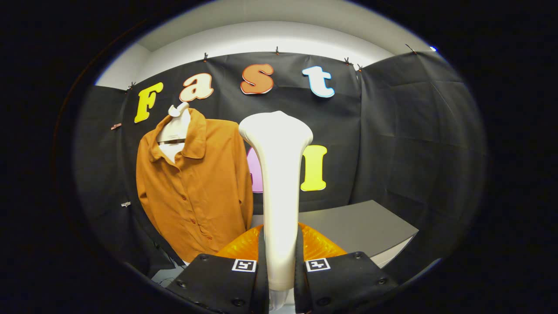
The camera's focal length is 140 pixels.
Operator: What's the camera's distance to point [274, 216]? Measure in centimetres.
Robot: 10.9 cm from the camera.
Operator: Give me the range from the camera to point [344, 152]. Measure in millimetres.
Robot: 858 mm, roughly.
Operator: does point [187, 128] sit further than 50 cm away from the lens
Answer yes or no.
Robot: no
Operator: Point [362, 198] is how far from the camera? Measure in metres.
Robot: Its depth is about 0.867 m.
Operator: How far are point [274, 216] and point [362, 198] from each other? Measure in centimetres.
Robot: It's about 97.8 cm.
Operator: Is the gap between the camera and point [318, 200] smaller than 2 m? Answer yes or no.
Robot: yes
